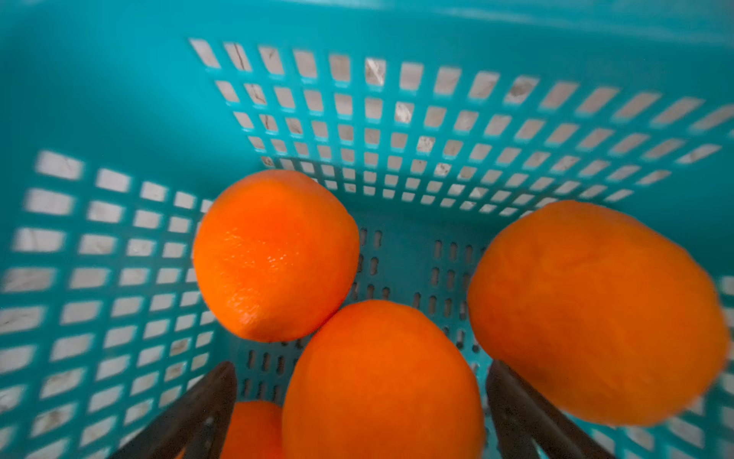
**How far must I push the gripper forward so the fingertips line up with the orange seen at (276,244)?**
0.8 in

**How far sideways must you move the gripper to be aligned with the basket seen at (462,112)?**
right by 1.3 in

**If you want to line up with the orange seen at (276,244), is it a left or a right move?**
left

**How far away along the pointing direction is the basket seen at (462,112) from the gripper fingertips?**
1.2 in

